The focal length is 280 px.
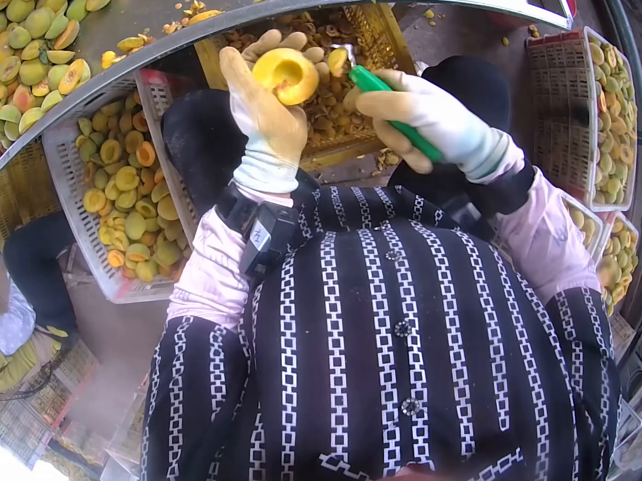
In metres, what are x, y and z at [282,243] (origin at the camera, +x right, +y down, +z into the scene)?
(-0.031, 0.003, 0.228)

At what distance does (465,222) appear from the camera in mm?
264

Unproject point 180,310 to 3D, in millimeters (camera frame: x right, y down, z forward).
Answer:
(-135, 69, 244)

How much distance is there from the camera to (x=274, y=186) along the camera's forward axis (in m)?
0.256

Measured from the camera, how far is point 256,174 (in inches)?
9.59

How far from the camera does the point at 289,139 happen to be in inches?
9.72

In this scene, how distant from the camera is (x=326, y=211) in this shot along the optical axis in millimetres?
799

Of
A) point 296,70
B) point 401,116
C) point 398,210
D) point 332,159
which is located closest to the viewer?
point 401,116

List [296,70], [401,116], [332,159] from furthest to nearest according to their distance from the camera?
1. [332,159]
2. [296,70]
3. [401,116]

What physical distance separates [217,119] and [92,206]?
0.523 m

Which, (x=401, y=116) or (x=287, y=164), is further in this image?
(x=287, y=164)

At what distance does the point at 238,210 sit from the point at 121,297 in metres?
0.592

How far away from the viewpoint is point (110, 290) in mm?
606

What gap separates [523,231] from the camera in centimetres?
21.9

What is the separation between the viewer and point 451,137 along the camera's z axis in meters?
0.200

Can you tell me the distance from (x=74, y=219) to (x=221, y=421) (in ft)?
2.262

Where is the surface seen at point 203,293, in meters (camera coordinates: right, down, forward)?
(-0.109, 0.050, 0.246)

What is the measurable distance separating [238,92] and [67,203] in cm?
63.9

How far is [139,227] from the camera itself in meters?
0.563

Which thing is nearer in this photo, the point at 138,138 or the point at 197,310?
the point at 197,310

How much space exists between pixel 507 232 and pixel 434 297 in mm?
126

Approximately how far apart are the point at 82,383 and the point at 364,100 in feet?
6.395

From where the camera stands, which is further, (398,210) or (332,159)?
(332,159)
